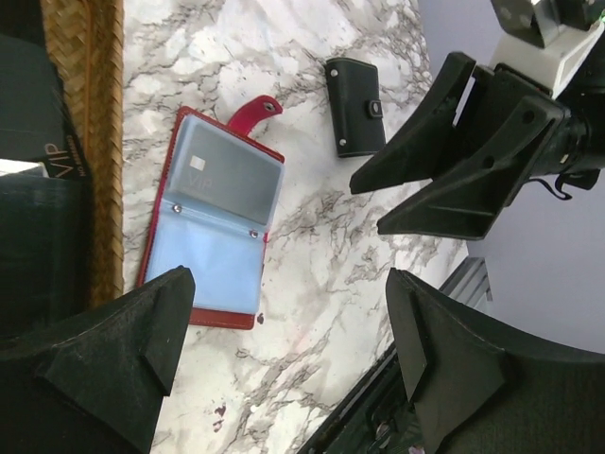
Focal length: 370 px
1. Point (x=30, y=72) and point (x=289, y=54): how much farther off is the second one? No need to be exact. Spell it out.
sixteen centimetres
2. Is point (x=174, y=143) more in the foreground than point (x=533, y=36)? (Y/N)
N
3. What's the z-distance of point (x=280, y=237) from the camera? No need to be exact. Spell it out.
thirty-five centimetres
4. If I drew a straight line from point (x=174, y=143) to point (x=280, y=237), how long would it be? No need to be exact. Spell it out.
thirteen centimetres
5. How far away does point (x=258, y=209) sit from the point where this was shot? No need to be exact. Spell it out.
thirty-one centimetres
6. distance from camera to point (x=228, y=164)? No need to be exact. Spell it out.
twenty-nine centimetres
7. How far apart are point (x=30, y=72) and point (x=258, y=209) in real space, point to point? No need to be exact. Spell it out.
seventeen centimetres
